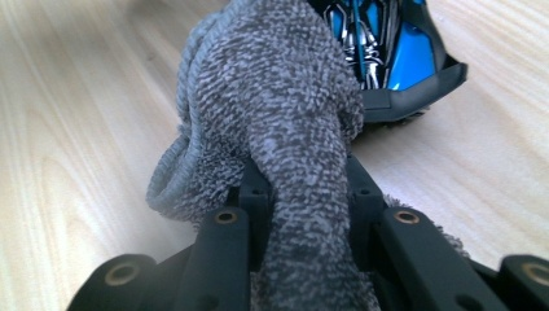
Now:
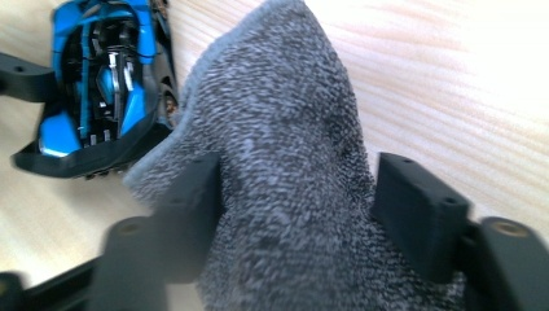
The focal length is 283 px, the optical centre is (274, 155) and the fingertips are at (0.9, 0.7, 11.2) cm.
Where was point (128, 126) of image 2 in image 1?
[412, 76]
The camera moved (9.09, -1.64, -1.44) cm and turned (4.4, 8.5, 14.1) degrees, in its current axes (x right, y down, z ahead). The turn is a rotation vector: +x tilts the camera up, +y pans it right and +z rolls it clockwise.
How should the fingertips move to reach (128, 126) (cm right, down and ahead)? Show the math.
In image 1: (412, 76)
Lens distortion: small
With the camera's turn undone = (412, 76) rotated by (-4.4, -8.5, -14.1) degrees = (343, 78)
Parallax in x = 343 - 128 = 215 px
Pixels from centre = 343 - 274 = 69 px
Depth = (focal length * move right - pixels from centre * move ahead) / parallax = (283 * 9.09 - 69 * (-1.44)) / 215 = (2572.47 - (-99.36)) / 215 = 2671.83 / 215 = 12.4 cm
Right of the camera = (x - centre x) * depth / focal length = (128 - 274) * 12.4 / 283 = -6.4 cm
Down from the camera = (y - centre y) * depth / focal length = (126 - 155) * 12.4 / 283 = -1.3 cm
Offset = (right, down, depth) - fingertips = (-6.4, -1.3, 12.4) - (0.9, 0.7, 11.2) = (-7.3, -2.0, 1.2) cm
Between the fingers? no
